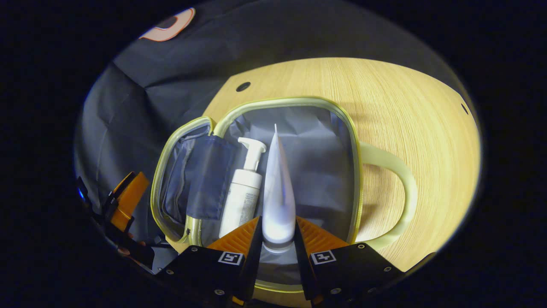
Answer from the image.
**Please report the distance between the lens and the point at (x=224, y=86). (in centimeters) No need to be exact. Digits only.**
42

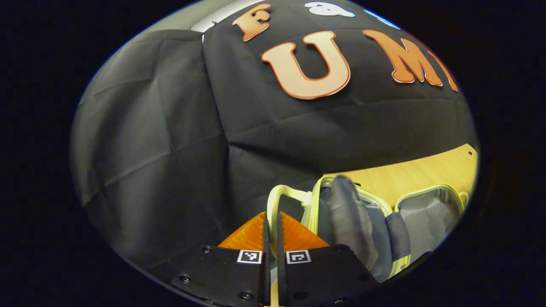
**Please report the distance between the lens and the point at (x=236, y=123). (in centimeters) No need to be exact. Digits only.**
66

